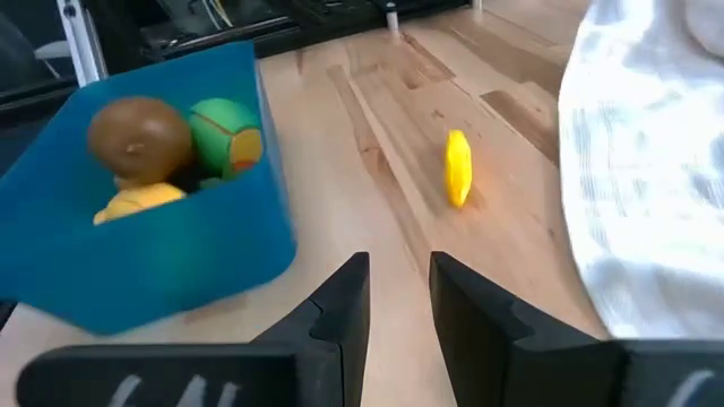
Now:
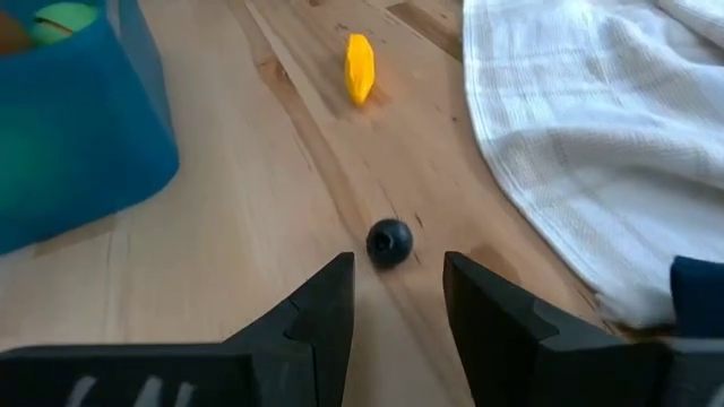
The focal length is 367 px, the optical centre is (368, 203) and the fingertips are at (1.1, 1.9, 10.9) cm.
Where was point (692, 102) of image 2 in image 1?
out of view
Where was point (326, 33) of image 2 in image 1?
[424, 120]
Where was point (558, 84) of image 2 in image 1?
[662, 202]
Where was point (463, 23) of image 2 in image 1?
[559, 120]
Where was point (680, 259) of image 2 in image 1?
out of view
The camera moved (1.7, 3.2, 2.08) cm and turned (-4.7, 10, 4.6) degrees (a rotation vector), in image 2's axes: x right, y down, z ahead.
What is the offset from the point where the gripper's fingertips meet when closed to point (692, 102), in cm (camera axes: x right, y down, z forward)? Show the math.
In image 1: out of view, so can't triangulate
Estimated depth ≈ 14.8 cm
Right of the camera = (x - centre x) × depth / focal length = (692 - 368) × 14.8 / 367 = 13.1 cm
Down from the camera = (y - centre y) × depth / focal length = (102 - 203) × 14.8 / 367 = -4.1 cm
Offset = (right, down, depth) - fingertips = (13.1, -4.1, 14.8) - (1.1, 1.9, 10.9) = (12.0, -6.0, 3.9) cm
Would the fingertips close on that exact spot? no
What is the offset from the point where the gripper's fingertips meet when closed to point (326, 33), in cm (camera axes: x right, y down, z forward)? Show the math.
In image 1: (424, 120)
Lens distortion: small
Corrected for the turn = (424, 120) rotated by (4.7, -10, -4.6) degrees = (352, 87)
Disparity in y = 87 - 33 = 54 px
Pixels from centre = 87 - 203 = -116 px
Depth = (focal length × move down - pixels from centre × move ahead) / disparity = (367 × 3.2 - (-116) × 2.08) / 54 = (1174.4 - (-241.28)) / 54 = 1415.68 / 54 = 26.2 cm
Right of the camera = (x - centre x) × depth / focal length = (326 - 368) × 26.2 / 367 = -3.0 cm
Down from the camera = (y - centre y) × depth / focal length = (33 - 203) × 26.2 / 367 = -12.1 cm
Offset = (right, down, depth) - fingertips = (-3.0, -12.1, 26.2) - (1.1, 1.9, 10.9) = (-4.1, -14.0, 15.3) cm
Would the fingertips close on that exact spot? no
